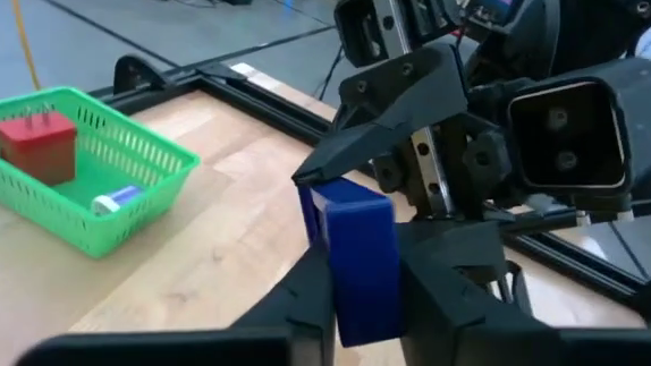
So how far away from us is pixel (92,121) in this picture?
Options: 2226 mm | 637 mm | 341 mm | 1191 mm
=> 341 mm
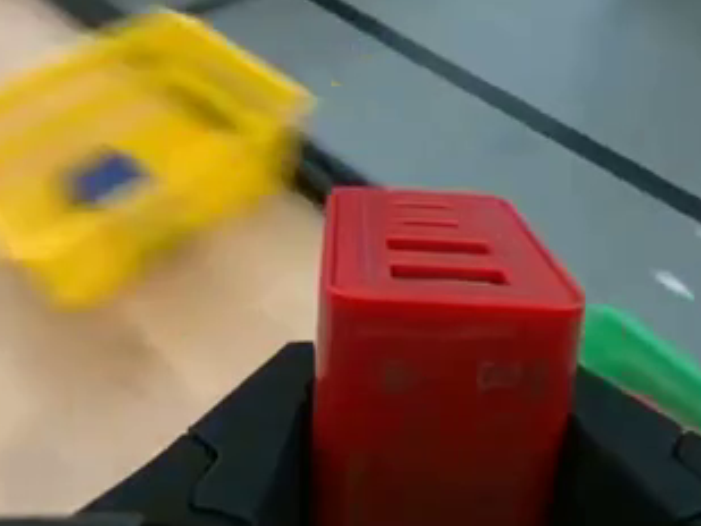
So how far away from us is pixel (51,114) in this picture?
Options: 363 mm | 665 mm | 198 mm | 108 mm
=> 363 mm
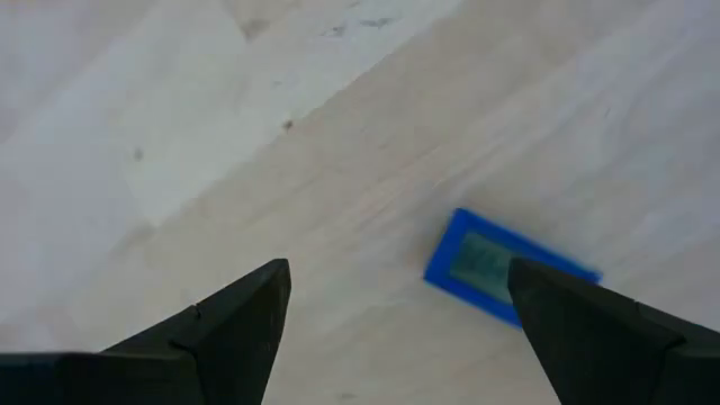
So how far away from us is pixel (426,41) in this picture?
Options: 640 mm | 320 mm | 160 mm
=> 160 mm
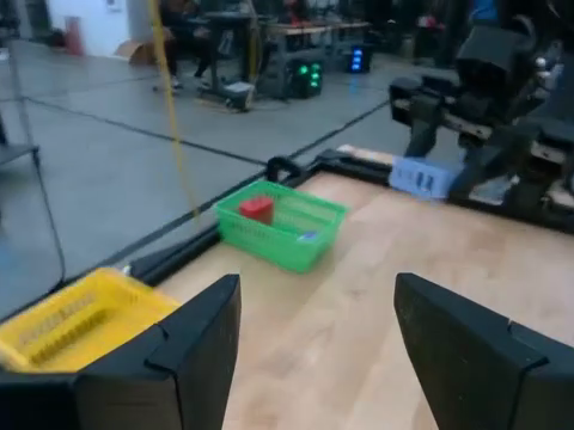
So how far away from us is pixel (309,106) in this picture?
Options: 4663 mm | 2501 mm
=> 4663 mm
